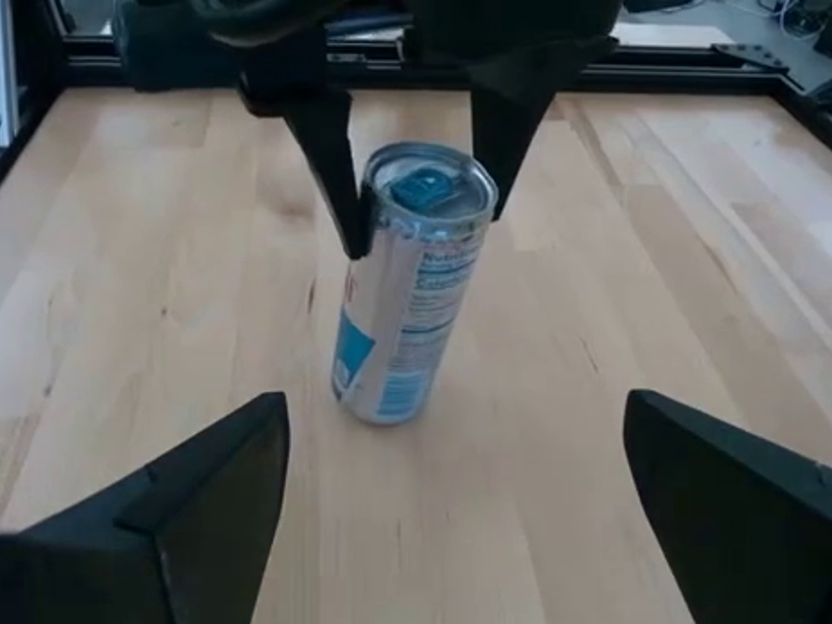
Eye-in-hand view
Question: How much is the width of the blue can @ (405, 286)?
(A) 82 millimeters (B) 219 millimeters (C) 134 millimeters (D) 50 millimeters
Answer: (D)

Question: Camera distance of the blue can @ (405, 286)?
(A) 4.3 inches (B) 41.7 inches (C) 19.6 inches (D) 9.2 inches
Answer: (D)

